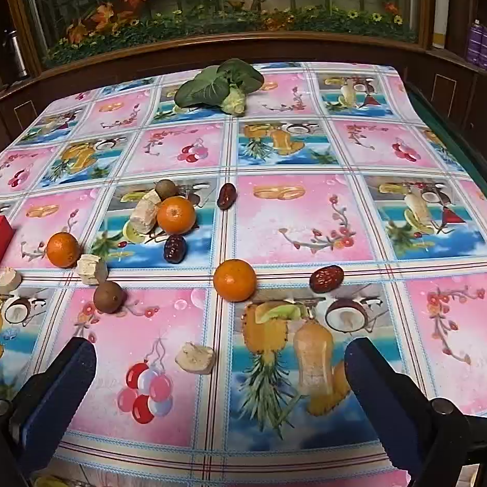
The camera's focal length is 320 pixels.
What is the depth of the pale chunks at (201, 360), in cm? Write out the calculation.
Physical span ≈ 2.6 cm
Endpoints: (177, 354), (215, 364)
Apparent span = √((215 - 177)² + (364 - 354)²) = 39 px
Distance from the camera = focal length · physical span / apparent span = 320 · 2.6 / 39 = 21.3 cm
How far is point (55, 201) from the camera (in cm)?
36.9
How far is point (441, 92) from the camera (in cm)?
103.3
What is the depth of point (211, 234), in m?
0.298
